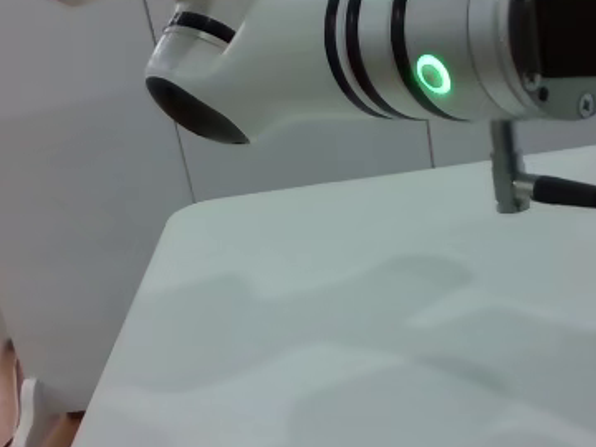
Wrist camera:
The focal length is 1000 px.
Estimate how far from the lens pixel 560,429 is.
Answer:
0.41 metres.
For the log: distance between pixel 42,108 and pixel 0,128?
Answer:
0.08 metres.
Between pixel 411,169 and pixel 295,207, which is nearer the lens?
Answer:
Pixel 295,207.
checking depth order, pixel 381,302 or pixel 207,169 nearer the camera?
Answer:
Pixel 381,302.
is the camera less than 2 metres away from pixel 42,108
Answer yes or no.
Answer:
Yes.
